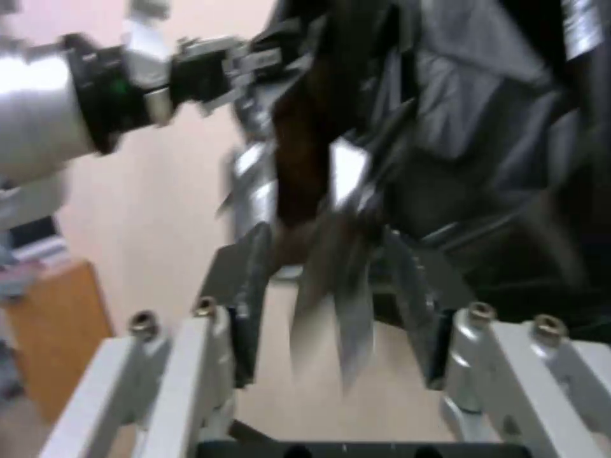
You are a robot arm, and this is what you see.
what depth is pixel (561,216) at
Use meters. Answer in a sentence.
The z-distance from the camera to pixel (561,216) is 0.274 meters.
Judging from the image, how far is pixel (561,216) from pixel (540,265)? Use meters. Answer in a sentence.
The 3D distance between pixel (561,216) and pixel (540,265) comes to 0.039 meters.
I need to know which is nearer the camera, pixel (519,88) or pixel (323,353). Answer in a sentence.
Between pixel (519,88) and pixel (323,353), the lens is nearest to pixel (519,88).
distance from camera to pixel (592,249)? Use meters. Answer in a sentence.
The depth of pixel (592,249) is 0.272 meters.
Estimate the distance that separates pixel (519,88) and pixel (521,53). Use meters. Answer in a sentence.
In the real scene, pixel (519,88) and pixel (521,53) are separated by 0.021 meters, point to point.
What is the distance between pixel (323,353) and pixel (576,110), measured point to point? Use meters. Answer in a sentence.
Between pixel (323,353) and pixel (576,110), the distance is 0.508 meters.
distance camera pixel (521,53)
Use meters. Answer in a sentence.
The distance from the camera to pixel (521,53) is 0.260 meters.
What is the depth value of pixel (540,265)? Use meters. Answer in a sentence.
Pixel (540,265) sits 0.291 meters from the camera.
